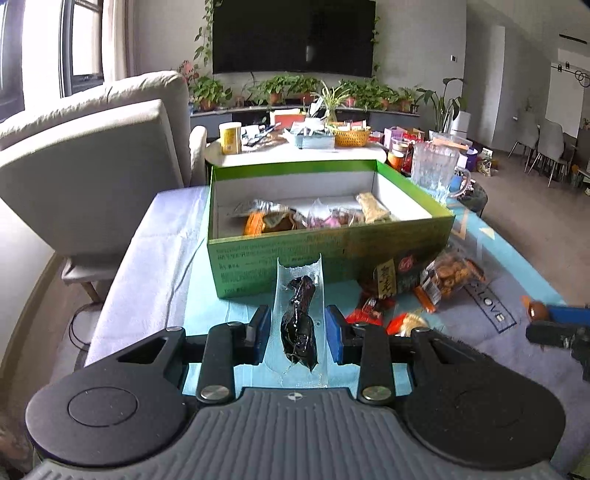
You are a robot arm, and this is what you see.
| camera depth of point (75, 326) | 2.6 feet |
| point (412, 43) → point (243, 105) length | 6.7 feet |
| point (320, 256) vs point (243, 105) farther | point (243, 105) |
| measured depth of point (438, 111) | 8.8 feet |
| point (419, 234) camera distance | 0.9 feet |
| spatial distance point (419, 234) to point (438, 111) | 10.7 feet |
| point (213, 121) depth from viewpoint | 7.1 feet |
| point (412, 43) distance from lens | 7.4 feet |
